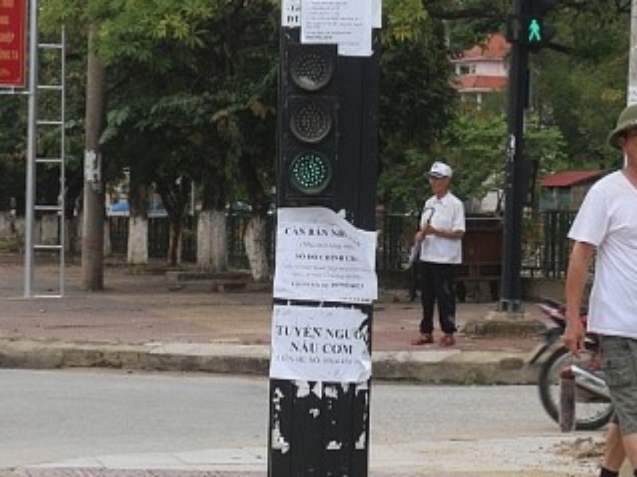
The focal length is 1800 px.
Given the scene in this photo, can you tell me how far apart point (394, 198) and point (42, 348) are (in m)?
37.5

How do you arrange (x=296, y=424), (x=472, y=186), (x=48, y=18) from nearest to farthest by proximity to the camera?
(x=296, y=424), (x=48, y=18), (x=472, y=186)

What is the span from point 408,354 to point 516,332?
2392mm

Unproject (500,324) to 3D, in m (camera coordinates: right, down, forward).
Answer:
(1.97, 0.93, 19.57)

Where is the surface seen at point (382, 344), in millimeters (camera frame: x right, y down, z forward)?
(670, 1108, 18877)

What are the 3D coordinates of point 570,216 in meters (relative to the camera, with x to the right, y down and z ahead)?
(3.91, -0.34, 27.91)

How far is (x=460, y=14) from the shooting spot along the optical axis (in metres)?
27.2

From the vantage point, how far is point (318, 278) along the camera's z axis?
612 cm

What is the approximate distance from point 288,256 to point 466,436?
6.72 m

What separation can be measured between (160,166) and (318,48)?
2710 cm

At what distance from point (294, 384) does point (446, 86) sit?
2491 cm

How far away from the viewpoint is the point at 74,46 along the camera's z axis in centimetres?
3250

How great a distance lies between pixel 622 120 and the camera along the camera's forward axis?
8.12 meters

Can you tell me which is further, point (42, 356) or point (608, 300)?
point (42, 356)

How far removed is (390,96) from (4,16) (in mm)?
6316

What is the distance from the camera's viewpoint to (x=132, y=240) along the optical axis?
44763 mm

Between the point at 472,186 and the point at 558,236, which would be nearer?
the point at 558,236

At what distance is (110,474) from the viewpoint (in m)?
9.73

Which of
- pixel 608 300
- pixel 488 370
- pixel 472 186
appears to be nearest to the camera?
pixel 608 300

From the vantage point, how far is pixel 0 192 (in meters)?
57.2

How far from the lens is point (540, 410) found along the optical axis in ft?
48.0

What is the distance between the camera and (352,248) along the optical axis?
6091 millimetres

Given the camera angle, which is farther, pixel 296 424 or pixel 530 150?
pixel 530 150
